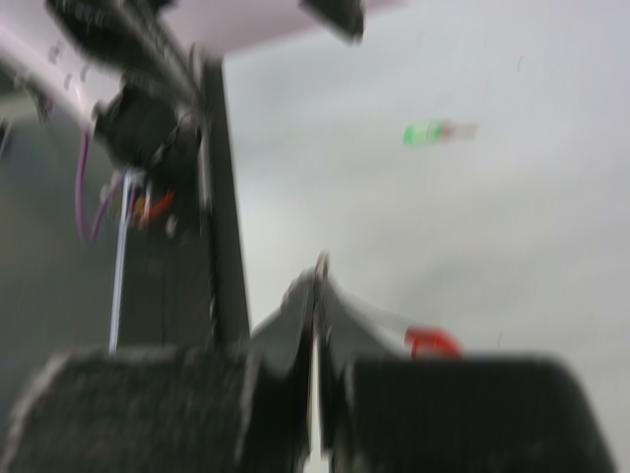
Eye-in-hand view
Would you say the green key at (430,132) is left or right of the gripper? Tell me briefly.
Hmm, right.

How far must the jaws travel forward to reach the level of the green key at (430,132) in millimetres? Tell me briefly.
I'd say 357 mm.

